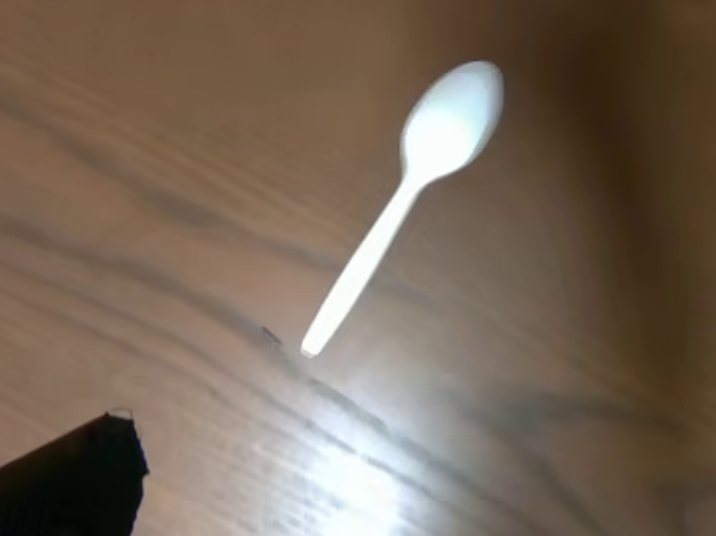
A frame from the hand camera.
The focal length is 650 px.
The forward distance from the fingertips along the gripper's pointing direction to the white plastic spoon at column 451, row 123 is 24.0 centimeters.
The left/right displacement of the white plastic spoon at column 451, row 123 relative to the tool tip is 0.8 centimeters to the right.
